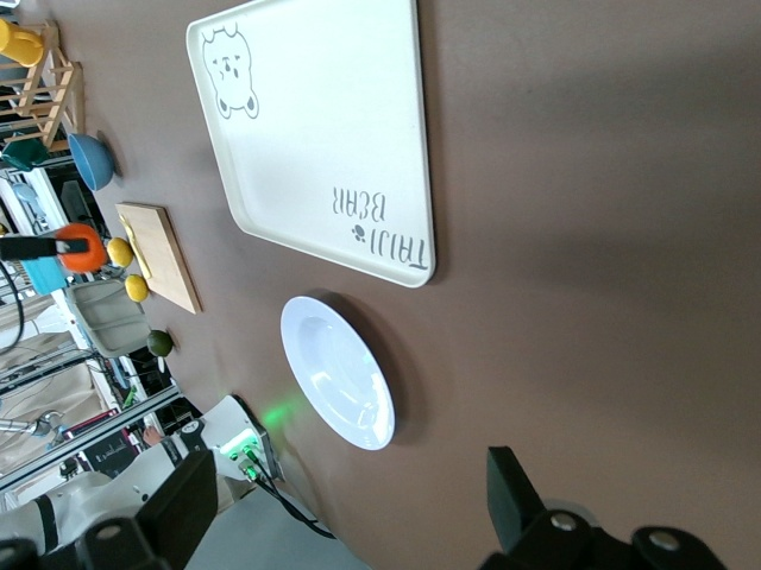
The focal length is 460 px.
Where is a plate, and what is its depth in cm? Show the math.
Location: (339, 372)
Edges: (289, 301), (386, 445)
Span in pixels = √((386 - 289)² + (445 - 301)²) = 174 px
True span ≈ 21.6 cm
Depth = focal length × true span / span in pixels = 460 × 21.6 / 174 = 57.1 cm
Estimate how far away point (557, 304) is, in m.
0.343
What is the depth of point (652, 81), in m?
0.245
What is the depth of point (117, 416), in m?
1.515
